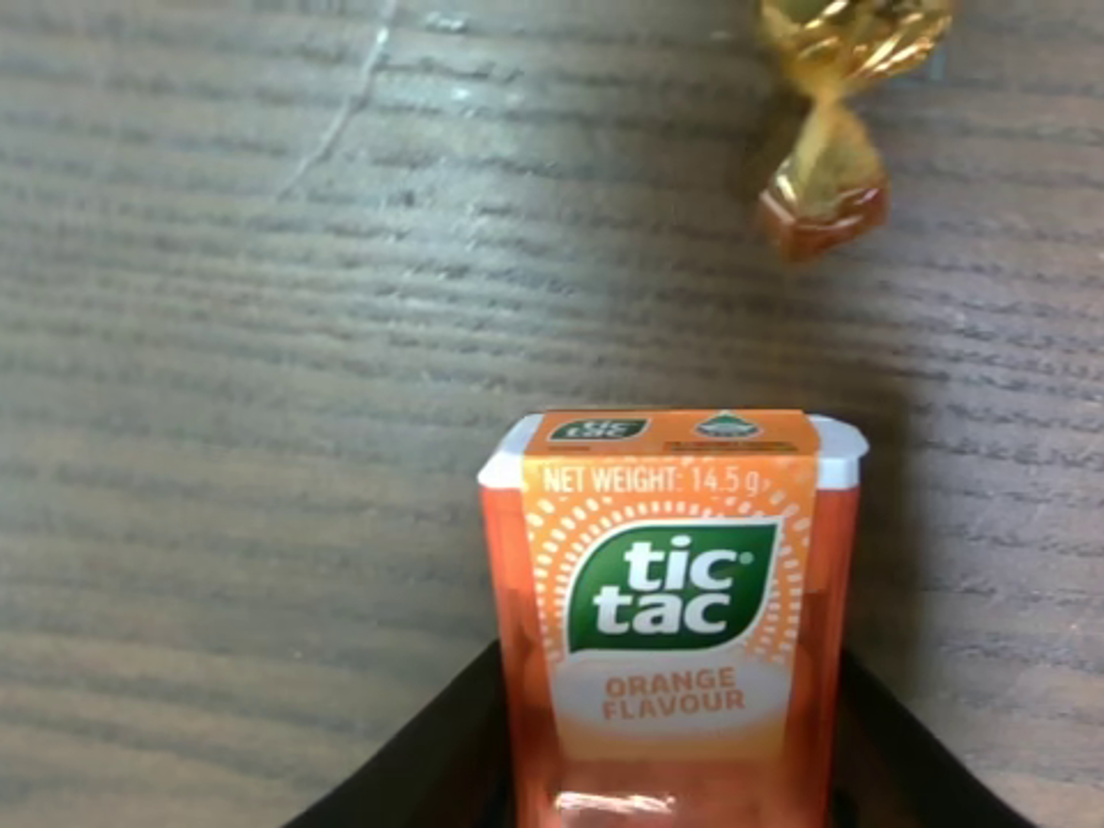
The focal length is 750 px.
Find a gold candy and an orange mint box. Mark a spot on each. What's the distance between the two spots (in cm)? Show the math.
Gold candy: pixel (847, 44), depth ≈ 6.7 cm
Orange mint box: pixel (668, 516), depth ≈ 6.8 cm
Gap in the image plane ≈ 4.5 cm
Depth gap = 6.8 − 6.7 = 0.1 cm
Straight-line distance = √(gap in the image plane² + depth gap²) = √(4.5² + 0.1²) = 4.5 cm
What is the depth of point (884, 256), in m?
0.079
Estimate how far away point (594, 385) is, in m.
0.084
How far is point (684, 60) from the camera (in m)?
0.074
